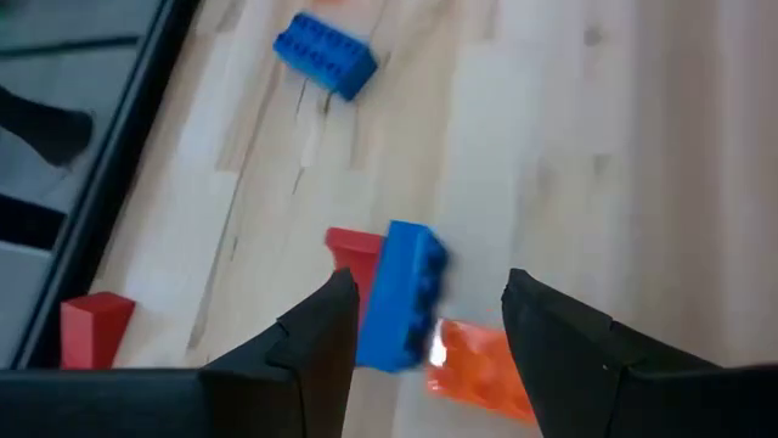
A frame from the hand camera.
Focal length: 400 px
(1) To drag the blue block near (317, 49) away from the red block near (95, 314), should I pull it leftward in the picture?
Solution: no
(2) Sweeping a sheet leftward across the whole view, which ends up covered last: the blue block near (317, 49) or the red block near (95, 314)?
Solution: the red block
